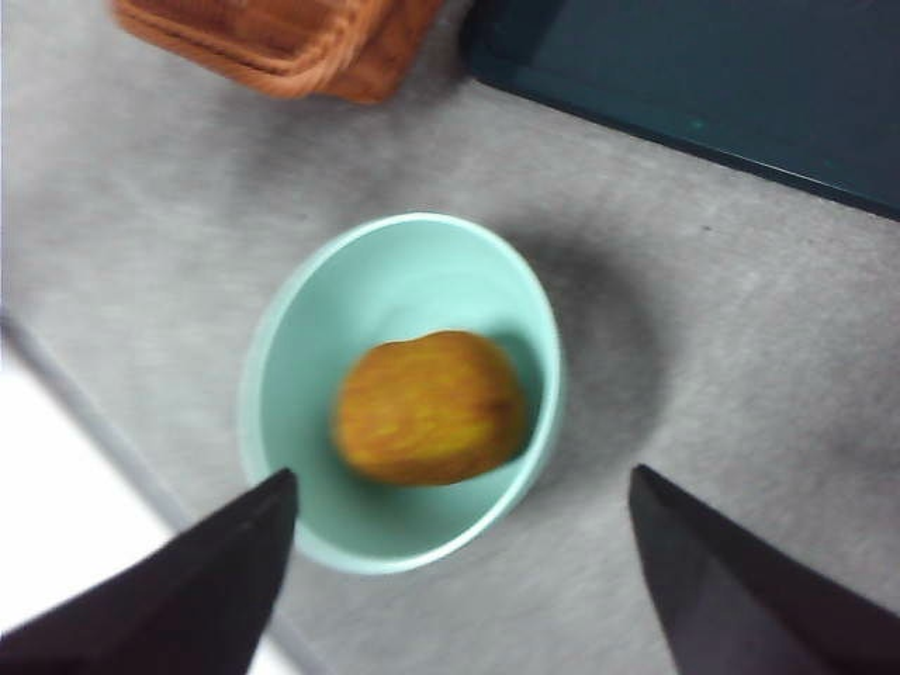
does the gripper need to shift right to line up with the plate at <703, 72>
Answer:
yes
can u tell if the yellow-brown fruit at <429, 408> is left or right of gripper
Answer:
left
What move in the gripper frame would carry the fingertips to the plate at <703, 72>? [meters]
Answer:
right 0.094 meters, up 0.078 meters, forward 0.164 meters
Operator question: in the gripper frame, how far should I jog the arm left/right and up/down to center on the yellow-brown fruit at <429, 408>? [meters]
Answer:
left 0.012 meters, down 0.030 meters
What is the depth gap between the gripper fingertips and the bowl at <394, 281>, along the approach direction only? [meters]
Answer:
0.148 meters
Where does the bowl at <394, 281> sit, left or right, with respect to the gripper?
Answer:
left
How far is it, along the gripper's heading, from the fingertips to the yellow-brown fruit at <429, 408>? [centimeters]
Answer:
8.9 centimeters
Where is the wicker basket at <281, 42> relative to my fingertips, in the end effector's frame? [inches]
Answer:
left 3.9 inches, up 3.8 inches, forward 11.2 inches
